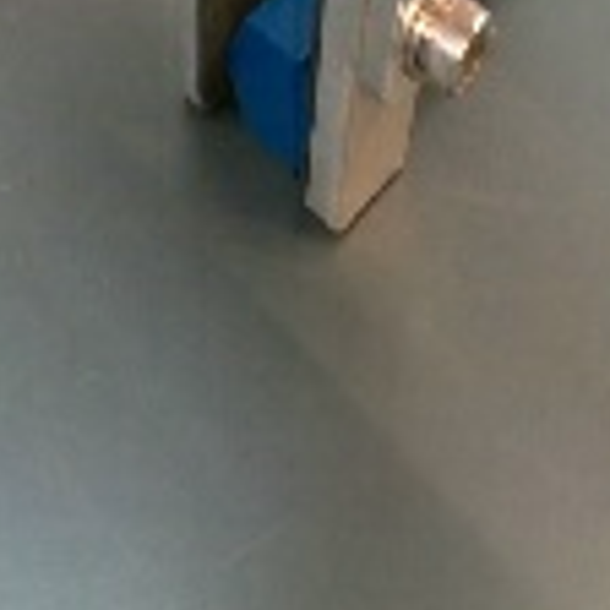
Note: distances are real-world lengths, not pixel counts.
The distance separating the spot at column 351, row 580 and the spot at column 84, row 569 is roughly 0.037 m.
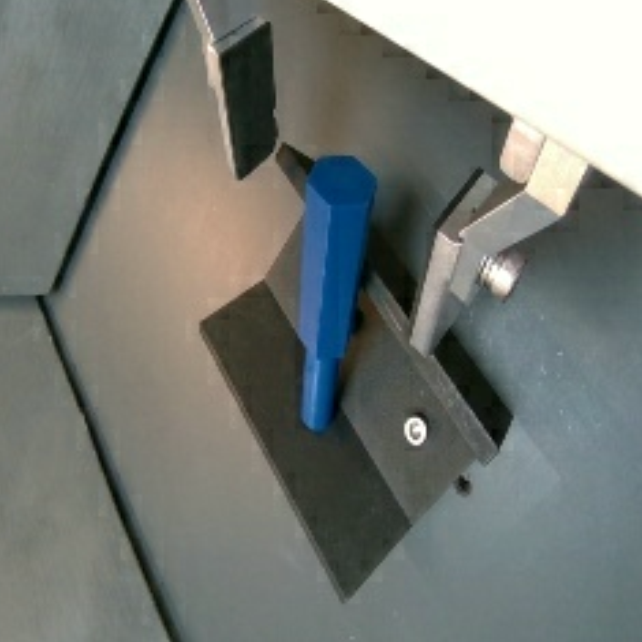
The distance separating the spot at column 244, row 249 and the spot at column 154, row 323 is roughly 0.085 m.
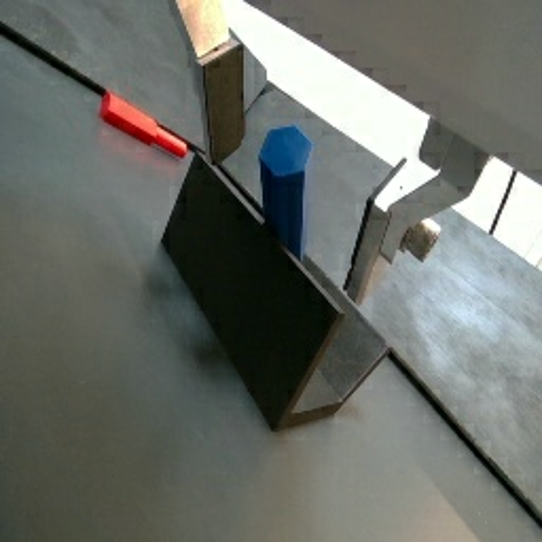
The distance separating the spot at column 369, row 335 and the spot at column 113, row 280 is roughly 0.144 m.
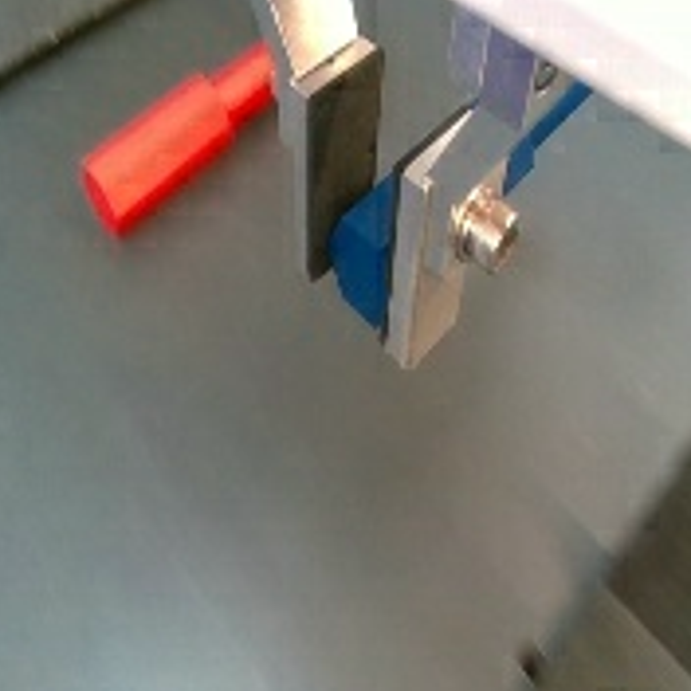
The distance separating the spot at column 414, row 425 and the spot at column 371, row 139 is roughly 0.076 m.
